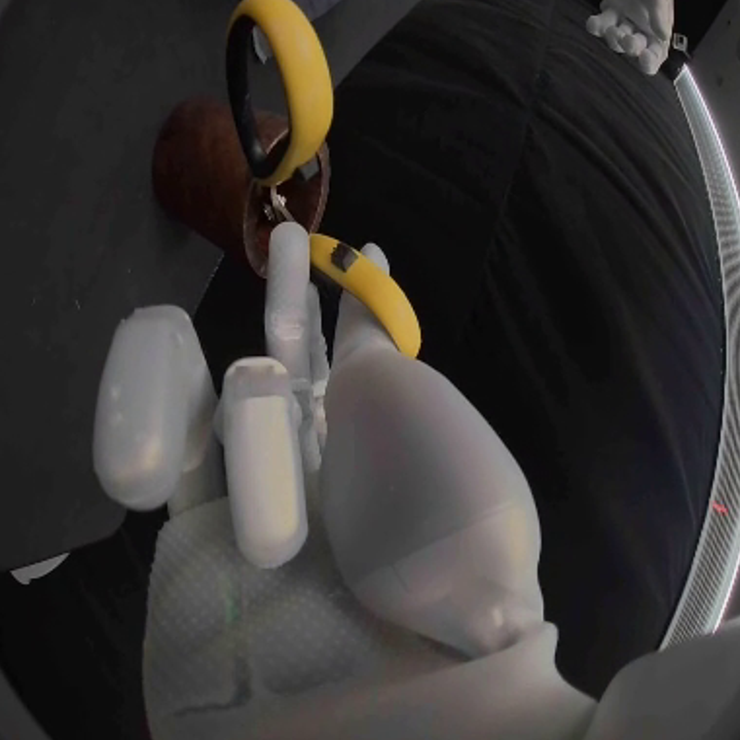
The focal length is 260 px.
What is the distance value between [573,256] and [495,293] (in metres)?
0.30

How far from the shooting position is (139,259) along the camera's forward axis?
0.498ft

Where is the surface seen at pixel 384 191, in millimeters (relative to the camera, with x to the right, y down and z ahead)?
(38, -371, 616)

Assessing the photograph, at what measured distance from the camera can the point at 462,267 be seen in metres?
0.60

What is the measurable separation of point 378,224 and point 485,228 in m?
0.29

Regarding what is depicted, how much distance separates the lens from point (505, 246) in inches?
23.92

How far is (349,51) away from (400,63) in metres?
0.67

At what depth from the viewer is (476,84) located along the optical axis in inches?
25.71

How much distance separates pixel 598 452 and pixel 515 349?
0.36m

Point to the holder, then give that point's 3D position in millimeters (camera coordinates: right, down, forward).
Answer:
[191, 191], at (-110, -86, 124)

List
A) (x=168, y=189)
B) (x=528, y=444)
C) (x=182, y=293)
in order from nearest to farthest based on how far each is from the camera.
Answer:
(x=168, y=189), (x=182, y=293), (x=528, y=444)

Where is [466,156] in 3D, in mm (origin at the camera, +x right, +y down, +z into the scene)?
(282, -491, 626)

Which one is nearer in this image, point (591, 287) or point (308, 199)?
point (308, 199)

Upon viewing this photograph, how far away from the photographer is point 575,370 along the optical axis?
57.7 cm

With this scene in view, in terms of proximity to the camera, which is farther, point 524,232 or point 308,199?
point 524,232

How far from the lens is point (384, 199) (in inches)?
24.20

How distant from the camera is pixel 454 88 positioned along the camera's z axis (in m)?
0.65

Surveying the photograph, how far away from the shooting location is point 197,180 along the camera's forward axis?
11.8 centimetres
